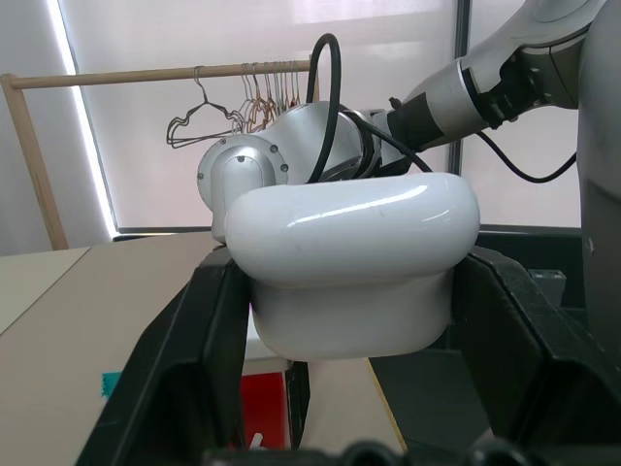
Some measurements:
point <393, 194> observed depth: 8 centimeters
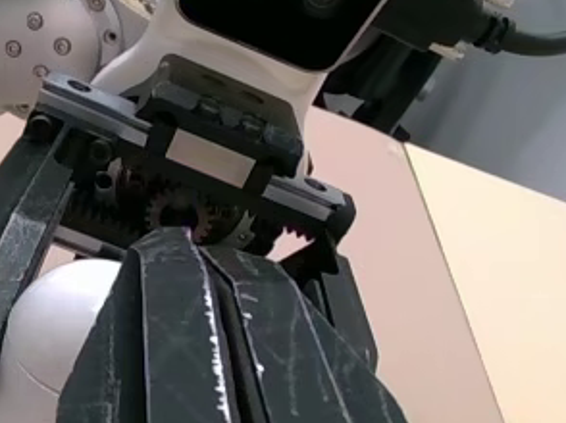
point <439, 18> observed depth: 19 centimeters
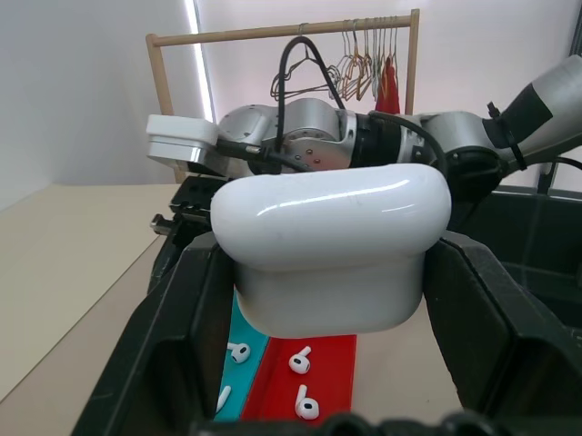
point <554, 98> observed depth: 29 centimeters
